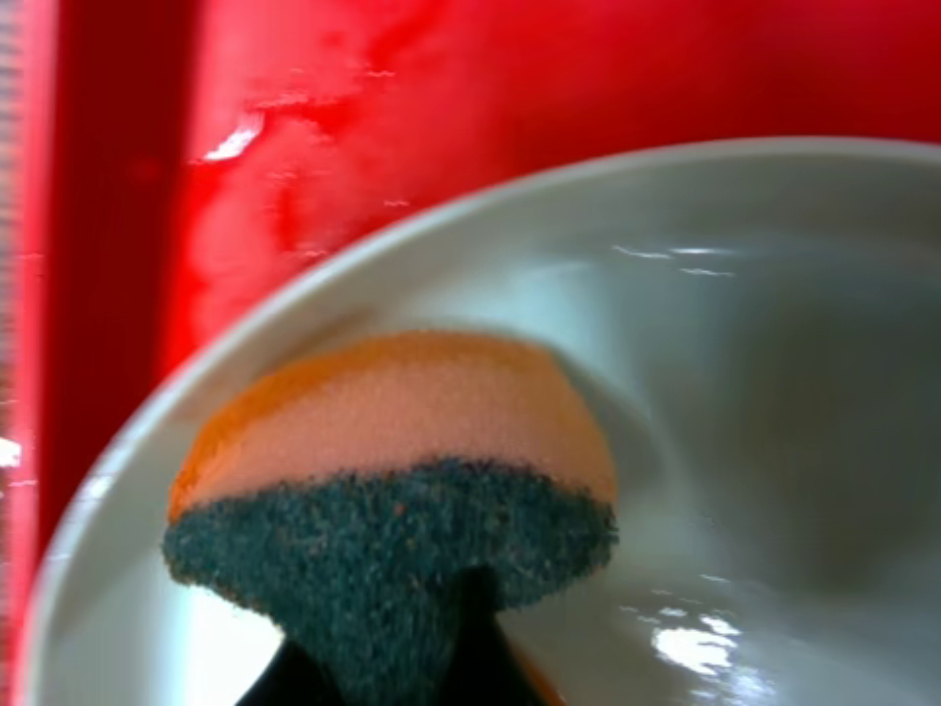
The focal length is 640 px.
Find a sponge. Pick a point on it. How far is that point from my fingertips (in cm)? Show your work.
Where the fingertips would meet: pixel (395, 580), depth ~ 9.5 cm
Sponge: pixel (393, 442), depth ~ 7.6 cm
Ahead = object depth - fingertip depth = 7.6 - 9.5 = -1.9 cm
Right of the fingertips ~ 0.0 cm
Down from the fingertips ~ -2.3 cm
Distance = sqrt(ahead**2 + right**2 + down**2) = sqrt((-1.9)**2 + 0.0**2 + (-2.3)**2) = 3.0 cm
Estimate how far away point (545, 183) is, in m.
0.082
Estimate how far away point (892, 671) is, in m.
0.104
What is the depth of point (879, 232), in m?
0.084
